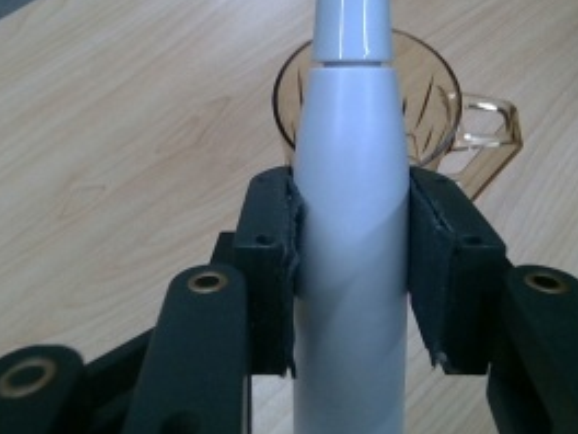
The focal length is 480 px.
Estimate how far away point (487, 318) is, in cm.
7.6
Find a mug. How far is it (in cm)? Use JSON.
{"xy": [421, 69], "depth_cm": 21.6}
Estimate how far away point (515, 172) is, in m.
0.285
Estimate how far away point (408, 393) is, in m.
0.234
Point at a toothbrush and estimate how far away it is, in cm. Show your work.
Position in the image: (349, 161)
Edges: (296, 179), (408, 179)
Span in pixels = 408 − 296 = 112 px
True span ≈ 2.2 cm
Distance = focal length × true span ÷ span in pixels = 480 × 2.2 ÷ 112 = 9.4 cm
